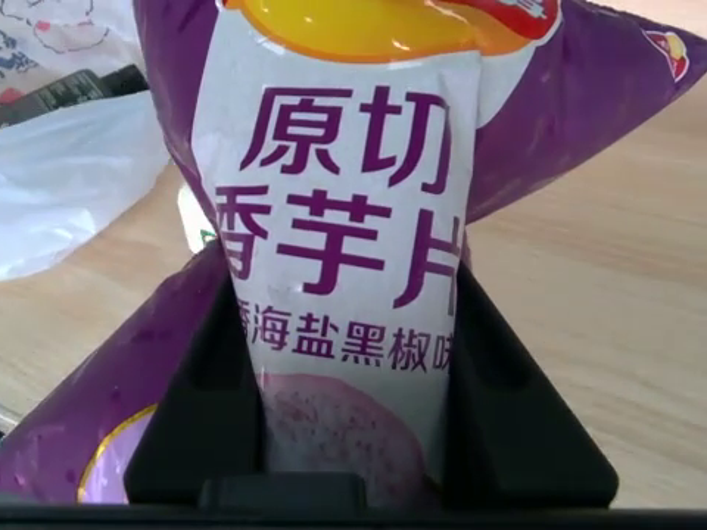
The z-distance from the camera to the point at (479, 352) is 3.6 in.
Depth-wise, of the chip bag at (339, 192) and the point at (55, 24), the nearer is the chip bag at (339, 192).
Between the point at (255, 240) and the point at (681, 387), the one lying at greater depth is the point at (681, 387).
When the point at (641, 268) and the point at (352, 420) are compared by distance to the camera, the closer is the point at (352, 420).
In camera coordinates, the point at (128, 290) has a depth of 12.2 in.
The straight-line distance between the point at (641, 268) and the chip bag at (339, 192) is 12.4 in.
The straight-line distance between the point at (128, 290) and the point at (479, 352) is 11.0 in.
